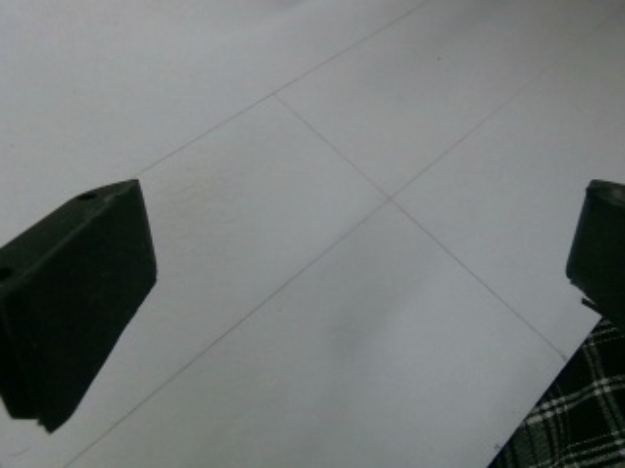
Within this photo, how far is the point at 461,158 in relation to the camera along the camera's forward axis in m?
0.226

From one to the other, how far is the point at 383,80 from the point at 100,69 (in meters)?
0.164

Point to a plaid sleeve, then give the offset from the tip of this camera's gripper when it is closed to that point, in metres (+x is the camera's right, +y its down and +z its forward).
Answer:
(624, 418), offset (0.116, 0.079, 0.056)

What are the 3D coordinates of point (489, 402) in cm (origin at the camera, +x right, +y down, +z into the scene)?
(7.3, 7.0, 17.0)

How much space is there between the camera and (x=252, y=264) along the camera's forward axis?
196 mm

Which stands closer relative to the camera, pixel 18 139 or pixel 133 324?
pixel 133 324

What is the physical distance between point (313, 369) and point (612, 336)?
13.4 cm

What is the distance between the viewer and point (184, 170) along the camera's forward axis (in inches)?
8.61

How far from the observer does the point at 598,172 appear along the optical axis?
224 mm

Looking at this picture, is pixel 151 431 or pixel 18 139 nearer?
pixel 151 431

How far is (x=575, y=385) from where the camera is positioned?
0.173 m

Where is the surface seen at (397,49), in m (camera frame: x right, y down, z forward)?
(0.053, -0.115, 0.262)

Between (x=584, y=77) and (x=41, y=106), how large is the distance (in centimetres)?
31.9

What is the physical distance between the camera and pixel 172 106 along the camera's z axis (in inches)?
9.35

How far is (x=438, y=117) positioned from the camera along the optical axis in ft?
0.781

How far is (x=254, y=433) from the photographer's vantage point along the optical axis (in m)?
0.164

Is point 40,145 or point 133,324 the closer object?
point 133,324

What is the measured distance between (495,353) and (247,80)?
0.195 m
